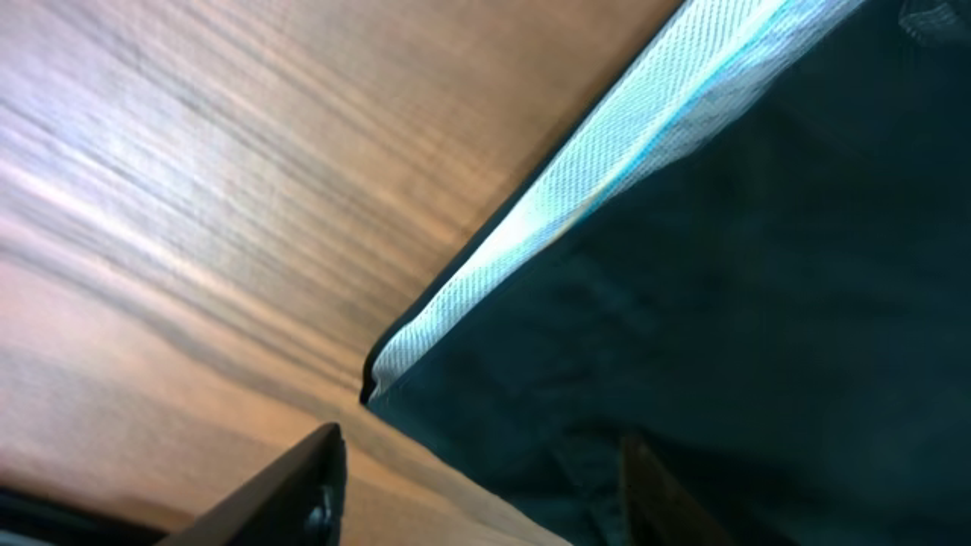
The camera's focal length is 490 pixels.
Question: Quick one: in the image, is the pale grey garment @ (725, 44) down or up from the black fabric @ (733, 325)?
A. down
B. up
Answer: B

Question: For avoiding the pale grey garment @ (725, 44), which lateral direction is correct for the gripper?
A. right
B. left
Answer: B

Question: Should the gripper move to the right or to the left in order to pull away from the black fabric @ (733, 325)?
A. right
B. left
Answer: B

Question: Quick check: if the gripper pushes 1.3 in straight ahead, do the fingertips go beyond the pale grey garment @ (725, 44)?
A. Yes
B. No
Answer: B

